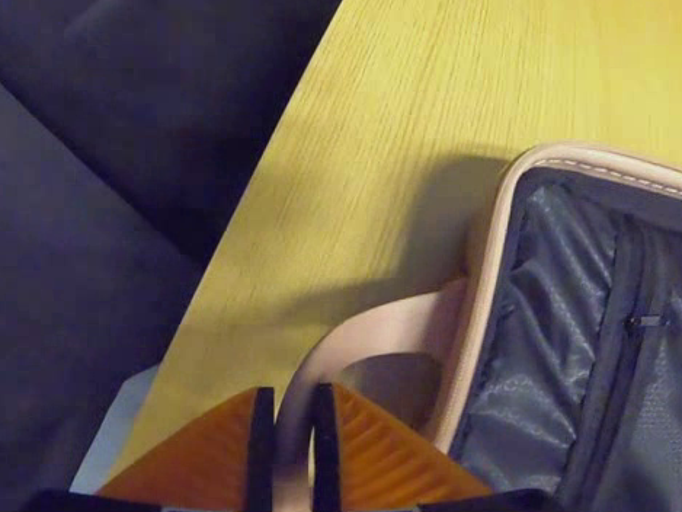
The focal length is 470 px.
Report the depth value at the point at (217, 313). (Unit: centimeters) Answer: Approximately 21.3cm
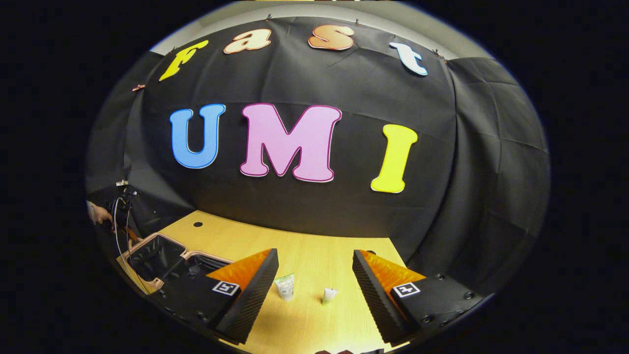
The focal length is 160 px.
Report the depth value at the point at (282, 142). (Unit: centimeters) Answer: Approximately 55.5cm
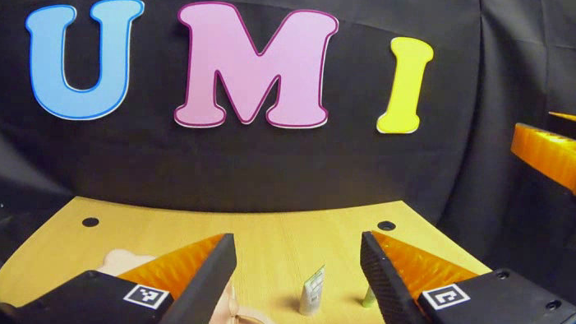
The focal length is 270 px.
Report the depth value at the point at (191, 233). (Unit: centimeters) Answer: Approximately 63.6cm
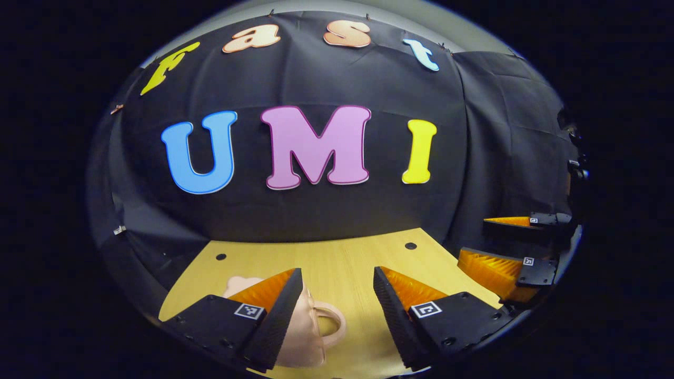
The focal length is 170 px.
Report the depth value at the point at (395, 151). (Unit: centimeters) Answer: Approximately 59.9cm
